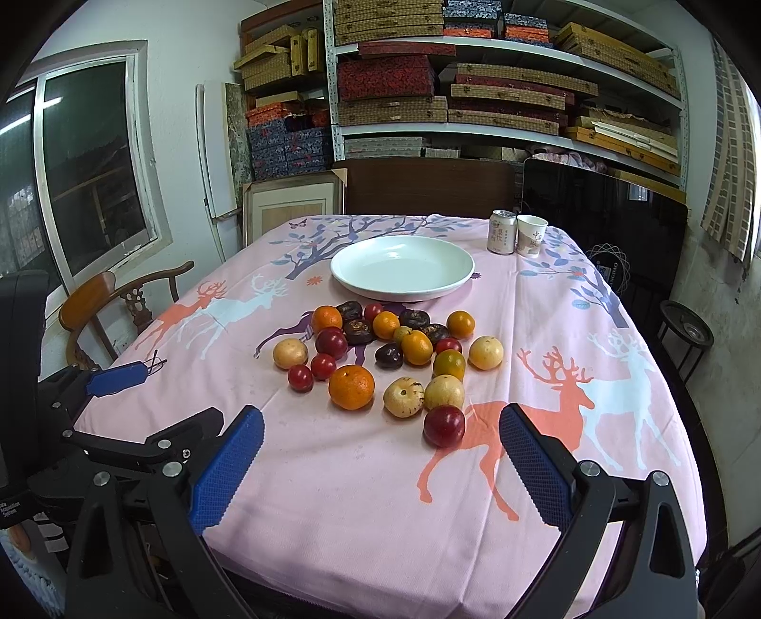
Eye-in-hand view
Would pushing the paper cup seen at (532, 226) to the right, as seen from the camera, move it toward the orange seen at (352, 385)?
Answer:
No
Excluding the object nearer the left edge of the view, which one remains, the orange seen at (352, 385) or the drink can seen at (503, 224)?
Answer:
The drink can
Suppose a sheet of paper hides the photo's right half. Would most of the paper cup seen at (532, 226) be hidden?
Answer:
Yes
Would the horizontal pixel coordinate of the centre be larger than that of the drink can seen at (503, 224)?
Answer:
No
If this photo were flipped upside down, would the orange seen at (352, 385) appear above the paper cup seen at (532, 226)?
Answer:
Yes
